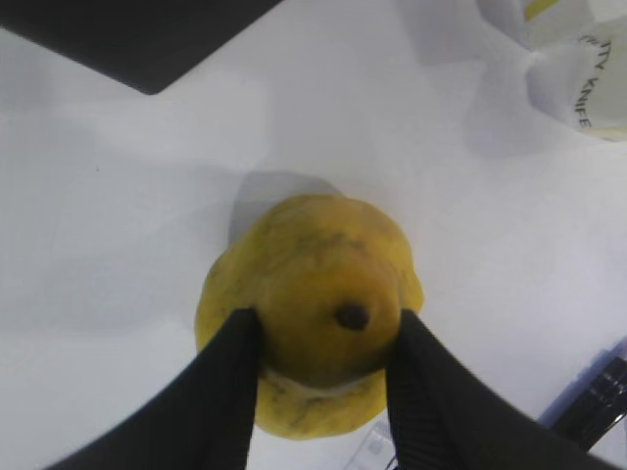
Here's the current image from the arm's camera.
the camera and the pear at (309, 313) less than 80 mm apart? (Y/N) N.
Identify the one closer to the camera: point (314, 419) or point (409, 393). point (409, 393)
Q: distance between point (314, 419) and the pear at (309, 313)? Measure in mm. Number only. 43
